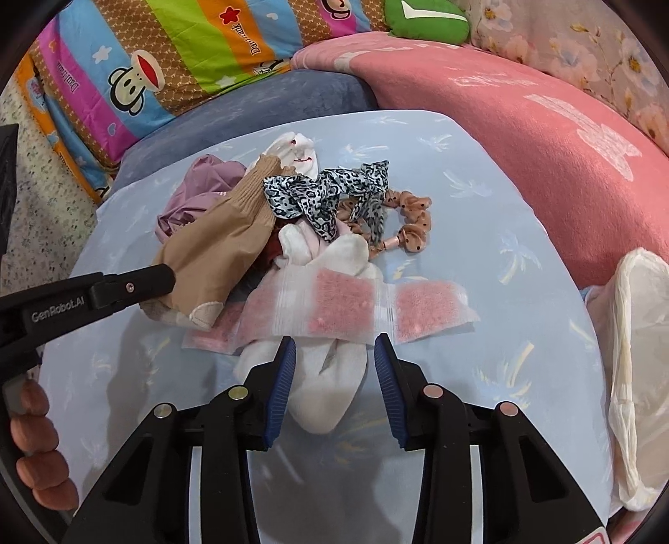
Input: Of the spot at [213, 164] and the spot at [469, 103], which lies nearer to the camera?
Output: The spot at [213, 164]
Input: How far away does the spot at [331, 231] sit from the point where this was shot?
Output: 165 mm
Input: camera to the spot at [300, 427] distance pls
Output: 123 mm
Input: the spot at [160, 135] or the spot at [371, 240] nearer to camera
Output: The spot at [371, 240]
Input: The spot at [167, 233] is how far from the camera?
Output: 193 mm
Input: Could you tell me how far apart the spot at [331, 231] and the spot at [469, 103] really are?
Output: 331 mm
